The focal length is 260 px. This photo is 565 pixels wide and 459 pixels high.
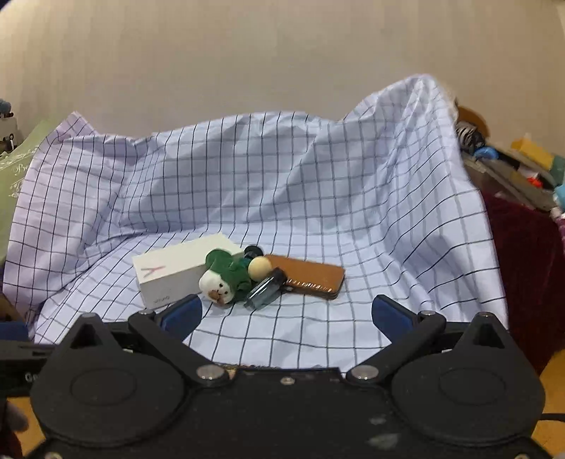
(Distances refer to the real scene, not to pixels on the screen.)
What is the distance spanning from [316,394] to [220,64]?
27.10 inches

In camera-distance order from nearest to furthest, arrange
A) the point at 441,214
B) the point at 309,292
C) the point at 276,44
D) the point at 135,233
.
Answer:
the point at 441,214
the point at 309,292
the point at 276,44
the point at 135,233

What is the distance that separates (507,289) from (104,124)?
3.075 ft

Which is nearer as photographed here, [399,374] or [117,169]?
[399,374]

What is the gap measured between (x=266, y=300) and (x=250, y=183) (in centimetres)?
31.8

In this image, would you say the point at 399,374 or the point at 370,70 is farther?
the point at 370,70

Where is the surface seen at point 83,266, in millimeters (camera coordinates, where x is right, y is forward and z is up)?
(-428, 419, -73)

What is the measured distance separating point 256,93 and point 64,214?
0.53 metres

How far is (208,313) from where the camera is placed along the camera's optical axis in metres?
0.36

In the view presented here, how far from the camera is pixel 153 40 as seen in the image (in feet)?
1.61

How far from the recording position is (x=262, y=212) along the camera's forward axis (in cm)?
61.1

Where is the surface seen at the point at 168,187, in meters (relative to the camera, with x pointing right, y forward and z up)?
(-0.285, 0.569, 0.104)

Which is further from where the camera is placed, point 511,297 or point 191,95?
point 191,95

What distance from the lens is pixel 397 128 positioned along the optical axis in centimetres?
54.2

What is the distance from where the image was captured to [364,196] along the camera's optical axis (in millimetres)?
556

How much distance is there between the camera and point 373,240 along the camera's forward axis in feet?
1.76

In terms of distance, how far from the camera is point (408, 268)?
0.42 m

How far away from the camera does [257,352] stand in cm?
28.7

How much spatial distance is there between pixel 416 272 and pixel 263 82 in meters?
0.54

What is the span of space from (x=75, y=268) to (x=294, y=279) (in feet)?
1.47

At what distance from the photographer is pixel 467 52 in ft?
1.68

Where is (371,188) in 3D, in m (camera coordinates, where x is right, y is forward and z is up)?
(0.177, 0.551, 0.094)

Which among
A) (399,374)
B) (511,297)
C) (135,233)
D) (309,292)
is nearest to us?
(399,374)
